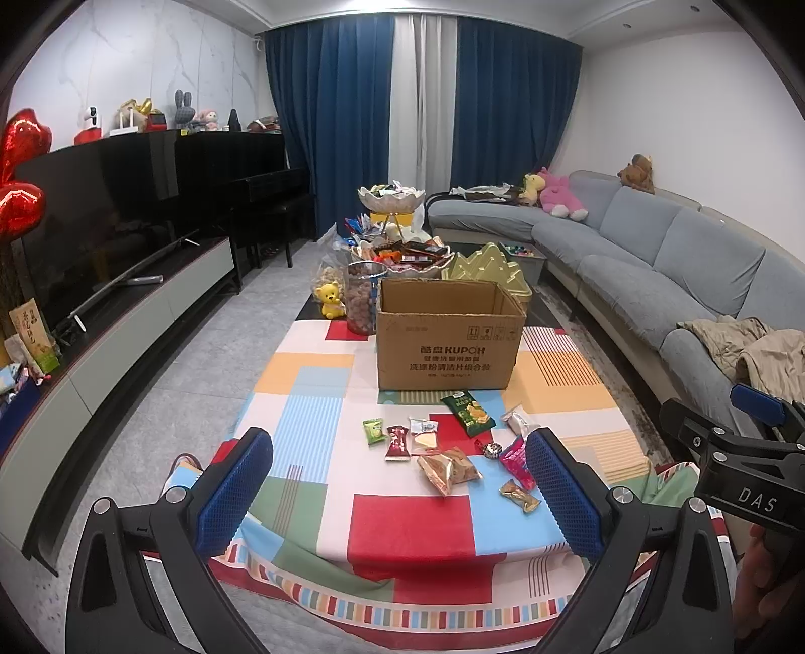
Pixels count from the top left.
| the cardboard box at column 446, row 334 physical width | 228 mm. |
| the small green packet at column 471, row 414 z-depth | 480 mm. |
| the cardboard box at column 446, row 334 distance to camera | 468 mm. |
